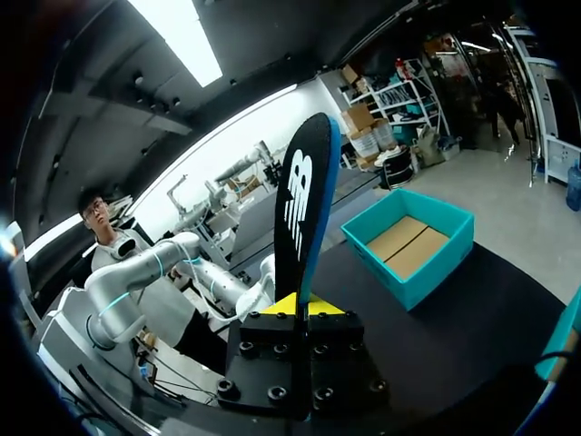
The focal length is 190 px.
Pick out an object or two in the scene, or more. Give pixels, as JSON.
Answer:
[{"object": "insole", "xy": [304, 201]}]

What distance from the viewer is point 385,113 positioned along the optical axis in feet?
10.636

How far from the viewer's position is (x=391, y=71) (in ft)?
7.012

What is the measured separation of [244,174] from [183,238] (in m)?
4.039

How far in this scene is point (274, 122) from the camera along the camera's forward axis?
4.088 meters

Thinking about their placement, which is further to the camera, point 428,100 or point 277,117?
point 277,117

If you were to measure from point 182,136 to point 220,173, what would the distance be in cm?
378.8

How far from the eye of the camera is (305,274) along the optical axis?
0.314 ft

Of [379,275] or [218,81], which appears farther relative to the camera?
[218,81]

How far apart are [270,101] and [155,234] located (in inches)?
186.95

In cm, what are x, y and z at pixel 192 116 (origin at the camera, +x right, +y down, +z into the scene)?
(-273.0, -264.7, 359.9)

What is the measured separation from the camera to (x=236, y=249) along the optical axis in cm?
153.7

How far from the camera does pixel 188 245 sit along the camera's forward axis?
0.593 m

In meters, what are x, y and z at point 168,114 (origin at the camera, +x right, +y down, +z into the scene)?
(-2.571, -2.075, 2.514)

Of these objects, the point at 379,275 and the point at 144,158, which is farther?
the point at 144,158

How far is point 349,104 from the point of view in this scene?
166.26 inches

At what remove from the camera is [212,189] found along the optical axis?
1.314 m

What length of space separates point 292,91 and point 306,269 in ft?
16.742
